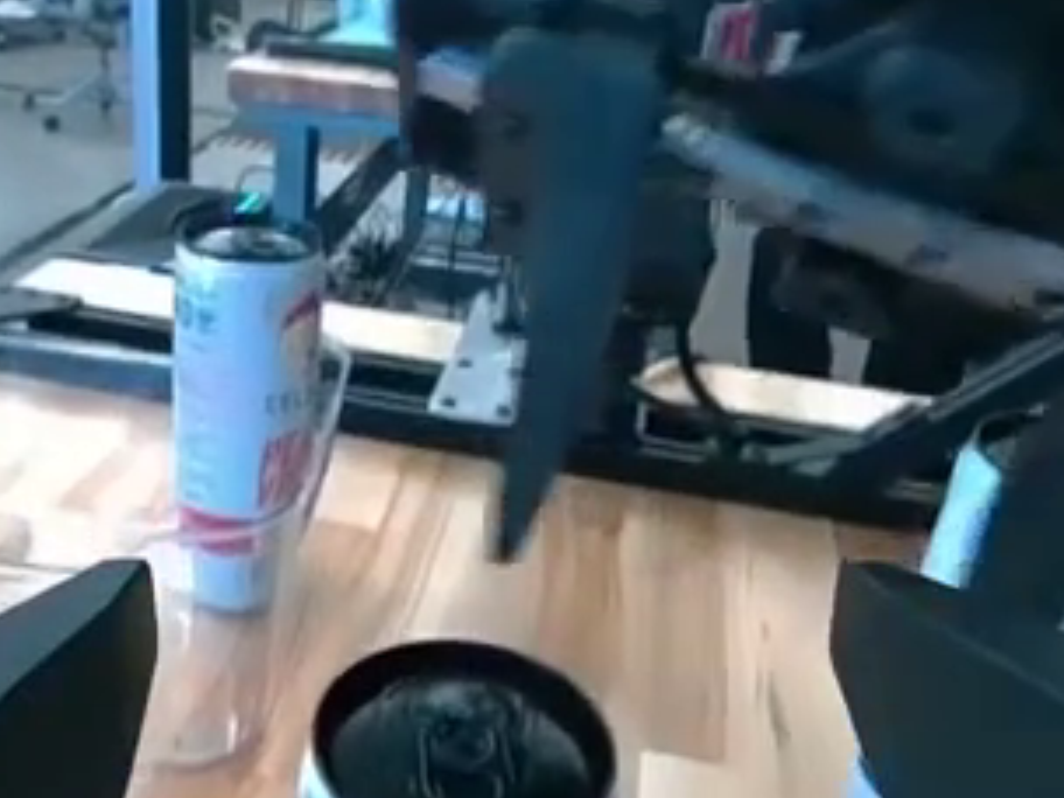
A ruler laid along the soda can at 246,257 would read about 15.5 centimetres.
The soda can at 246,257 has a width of 5.3 centimetres.
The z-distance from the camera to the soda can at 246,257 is 39.4 centimetres.
